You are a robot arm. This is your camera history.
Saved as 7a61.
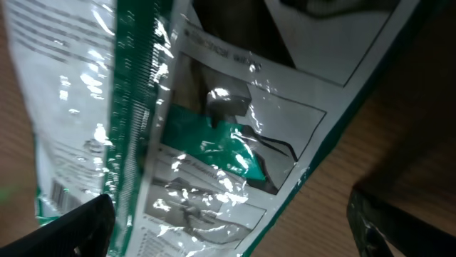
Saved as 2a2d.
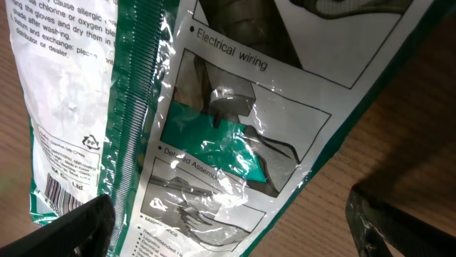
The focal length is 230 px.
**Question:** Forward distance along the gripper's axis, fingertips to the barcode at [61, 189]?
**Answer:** 25 millimetres.

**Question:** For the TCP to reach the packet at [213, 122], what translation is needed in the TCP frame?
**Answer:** Left by 4 millimetres, up by 39 millimetres, forward by 3 millimetres.

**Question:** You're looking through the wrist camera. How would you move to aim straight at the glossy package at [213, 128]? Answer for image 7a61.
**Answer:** Left by 5 millimetres, up by 33 millimetres.

